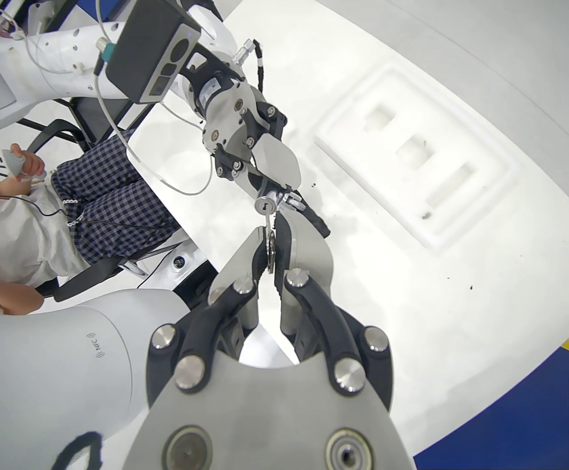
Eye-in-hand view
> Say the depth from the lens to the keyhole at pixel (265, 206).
Around 0.170 meters.
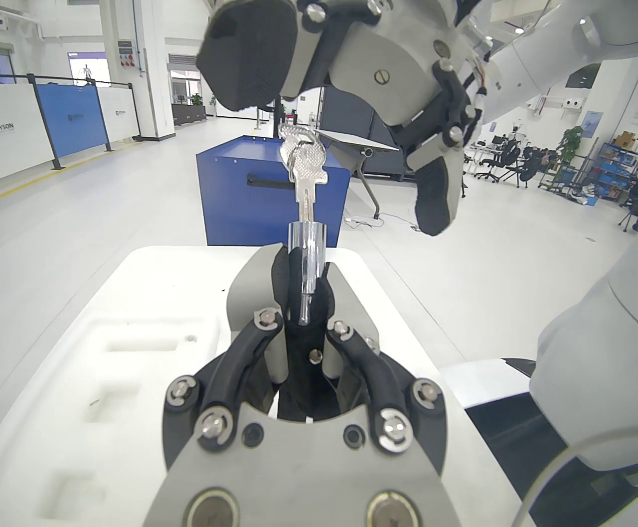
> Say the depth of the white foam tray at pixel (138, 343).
Around 0.332 meters.
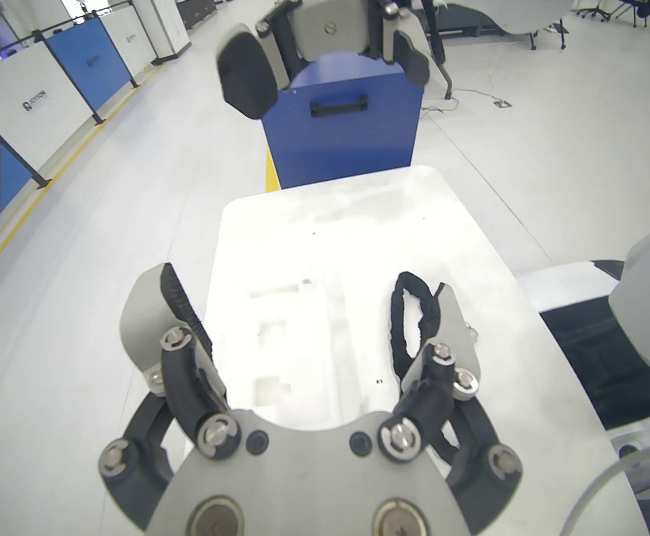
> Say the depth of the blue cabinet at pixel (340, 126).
Around 0.622 meters.
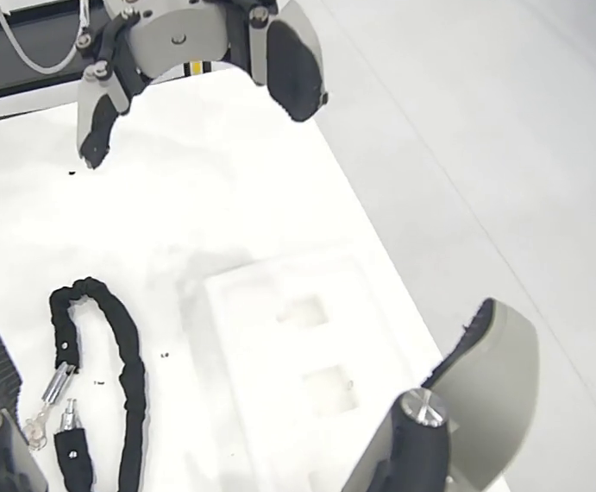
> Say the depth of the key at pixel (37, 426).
Around 0.389 meters.
